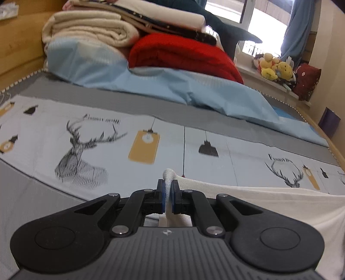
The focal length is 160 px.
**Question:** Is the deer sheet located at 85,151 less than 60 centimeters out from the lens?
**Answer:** yes

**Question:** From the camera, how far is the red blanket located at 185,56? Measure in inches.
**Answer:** roughly 24 inches

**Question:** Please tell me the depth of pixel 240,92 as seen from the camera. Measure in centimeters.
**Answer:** roughly 63 centimeters

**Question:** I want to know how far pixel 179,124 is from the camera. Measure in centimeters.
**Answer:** roughly 50 centimeters

